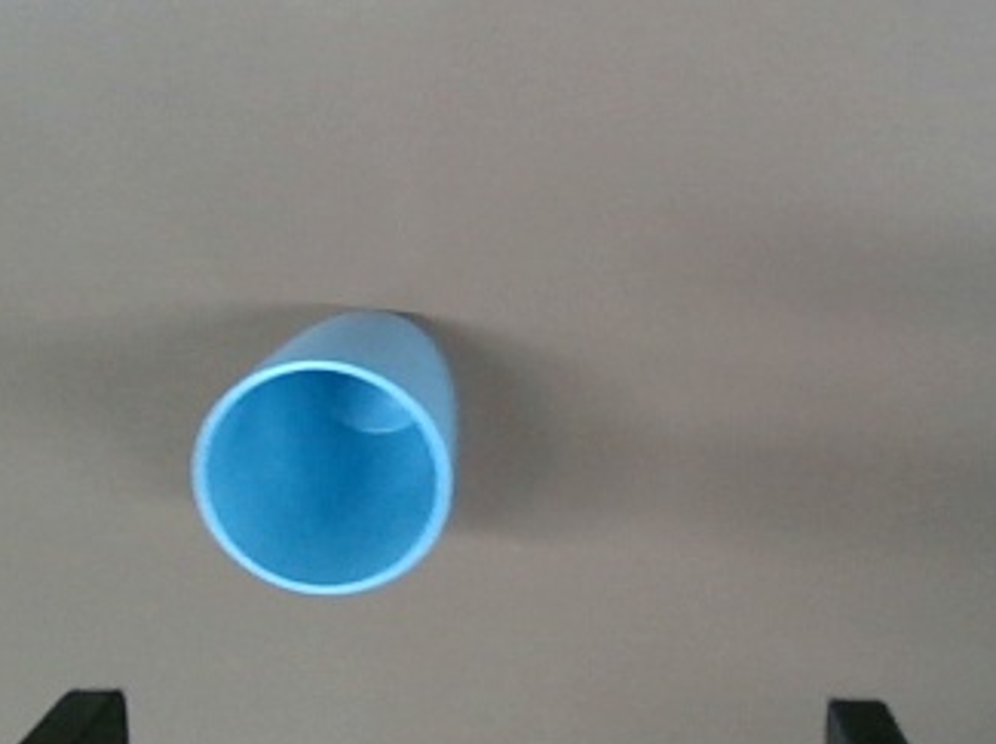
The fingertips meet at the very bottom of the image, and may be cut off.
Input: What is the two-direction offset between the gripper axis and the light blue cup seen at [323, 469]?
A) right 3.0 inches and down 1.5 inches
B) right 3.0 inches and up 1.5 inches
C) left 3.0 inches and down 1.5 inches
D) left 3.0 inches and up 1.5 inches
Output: C) left 3.0 inches and down 1.5 inches
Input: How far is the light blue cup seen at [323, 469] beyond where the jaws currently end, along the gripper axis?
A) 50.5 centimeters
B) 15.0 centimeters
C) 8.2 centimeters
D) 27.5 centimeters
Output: D) 27.5 centimeters
